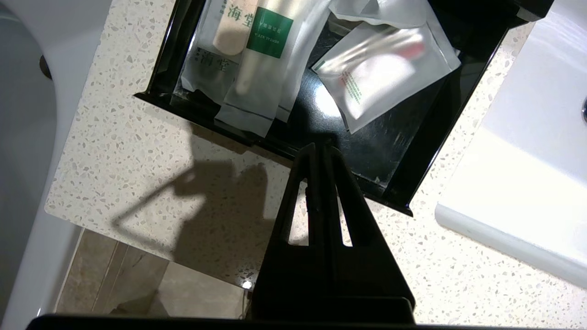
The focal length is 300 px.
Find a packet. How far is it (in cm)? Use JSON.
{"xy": [386, 61], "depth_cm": 22.3}
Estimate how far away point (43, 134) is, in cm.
48.1
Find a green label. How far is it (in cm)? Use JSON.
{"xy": [272, 24], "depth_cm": 20.7}
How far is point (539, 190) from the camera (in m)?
0.423
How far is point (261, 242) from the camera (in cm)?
27.0
